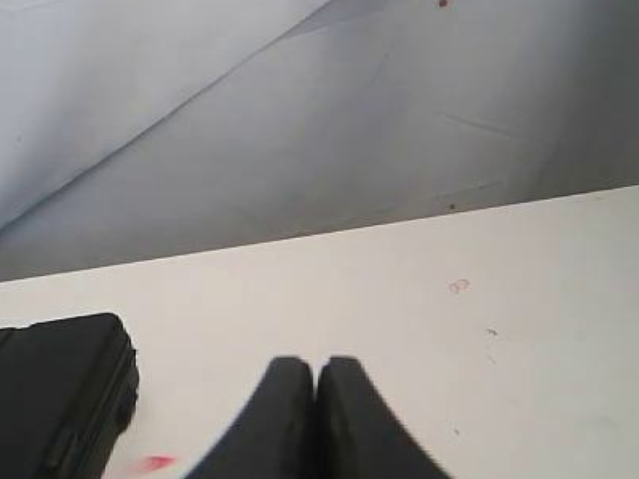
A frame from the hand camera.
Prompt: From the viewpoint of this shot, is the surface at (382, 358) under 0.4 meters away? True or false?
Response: False.

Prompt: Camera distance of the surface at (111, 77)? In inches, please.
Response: 35 inches.

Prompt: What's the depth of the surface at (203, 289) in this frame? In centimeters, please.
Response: 67 centimeters.

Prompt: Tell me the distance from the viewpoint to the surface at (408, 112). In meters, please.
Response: 0.90 meters.

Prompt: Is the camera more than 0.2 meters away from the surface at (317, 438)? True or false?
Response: False.

